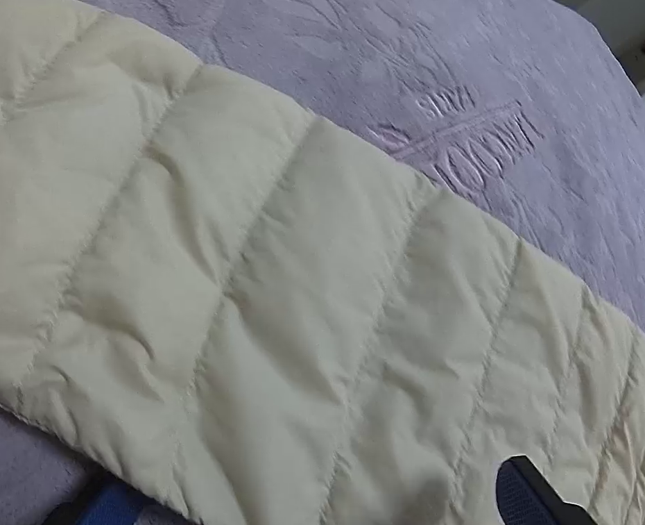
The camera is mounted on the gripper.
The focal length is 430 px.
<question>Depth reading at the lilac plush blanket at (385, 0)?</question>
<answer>0.234 m</answer>
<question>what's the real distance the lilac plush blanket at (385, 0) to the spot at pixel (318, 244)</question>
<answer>0.198 m</answer>
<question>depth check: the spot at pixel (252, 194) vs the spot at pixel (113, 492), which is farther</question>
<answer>the spot at pixel (252, 194)</answer>
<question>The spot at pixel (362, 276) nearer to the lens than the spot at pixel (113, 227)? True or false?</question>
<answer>false</answer>
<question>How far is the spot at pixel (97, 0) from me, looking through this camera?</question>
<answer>0.129 m</answer>
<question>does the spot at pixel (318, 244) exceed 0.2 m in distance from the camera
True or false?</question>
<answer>false</answer>
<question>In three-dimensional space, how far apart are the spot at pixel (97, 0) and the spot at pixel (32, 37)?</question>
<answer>0.034 m</answer>
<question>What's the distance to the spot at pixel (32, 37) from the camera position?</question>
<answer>0.109 m</answer>
